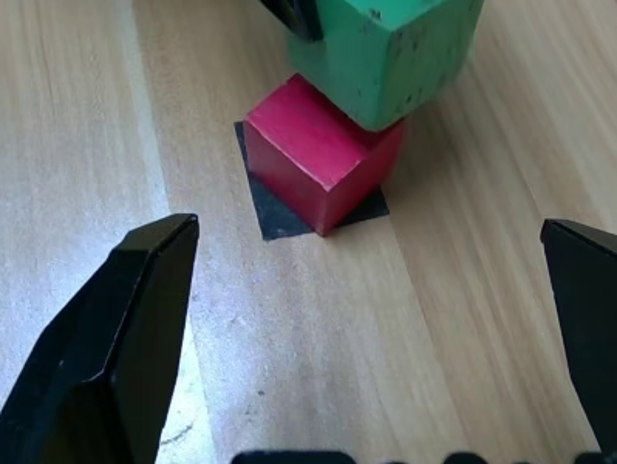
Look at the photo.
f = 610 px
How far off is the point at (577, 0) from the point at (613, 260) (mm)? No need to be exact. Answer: Approximately 218 mm
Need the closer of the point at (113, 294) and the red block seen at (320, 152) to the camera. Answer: The point at (113, 294)
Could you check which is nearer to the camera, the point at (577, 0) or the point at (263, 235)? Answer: The point at (263, 235)
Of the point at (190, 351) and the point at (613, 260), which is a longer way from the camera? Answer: The point at (190, 351)
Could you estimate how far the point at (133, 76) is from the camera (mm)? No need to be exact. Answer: Approximately 254 mm
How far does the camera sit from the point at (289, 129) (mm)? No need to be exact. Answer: Approximately 203 mm
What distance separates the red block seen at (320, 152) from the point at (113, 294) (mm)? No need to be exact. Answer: Approximately 117 mm
